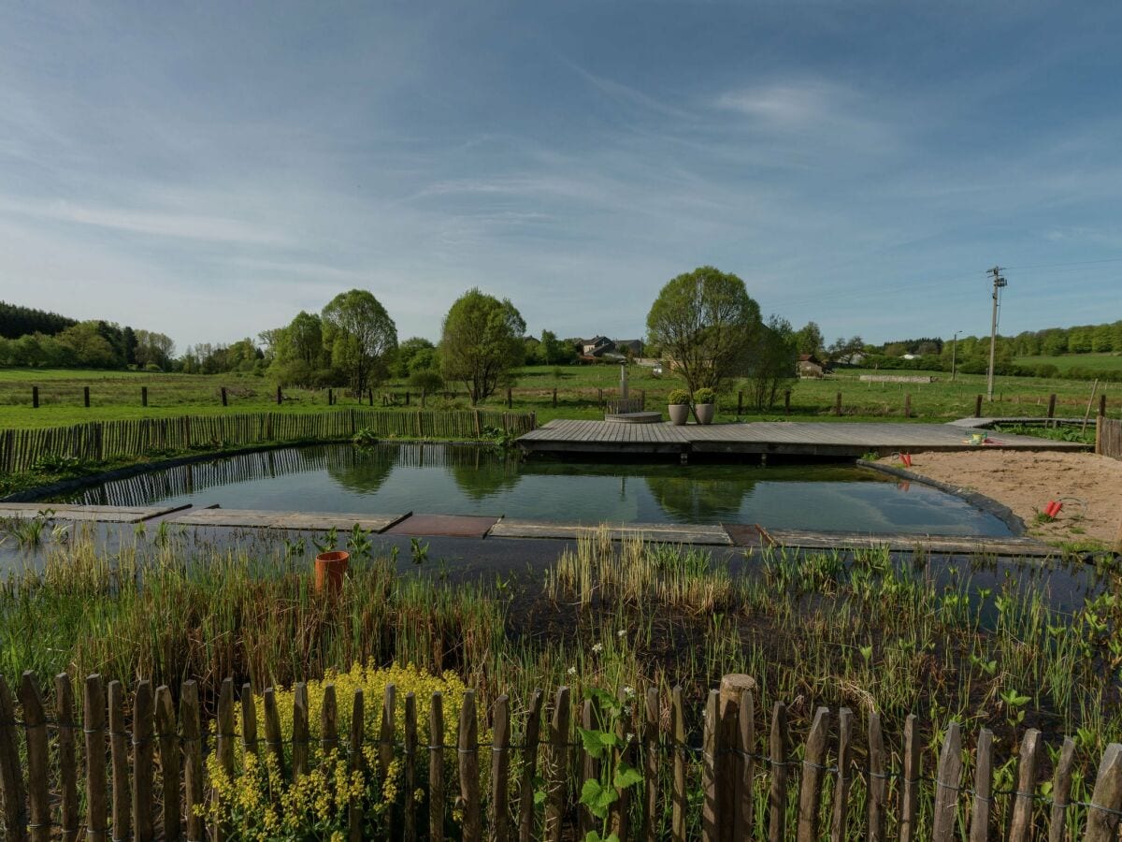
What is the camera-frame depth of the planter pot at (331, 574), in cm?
425.0
